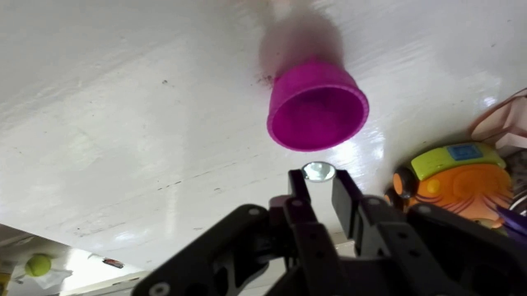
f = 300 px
**Question:** i wonder if the pink bowl is wider than 7 cm
Format: JSON
**Answer:** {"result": false}

**Question:** What's the depth of the pink bowl in this frame in cm? Format: JSON
**Answer:** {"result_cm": 20.6}

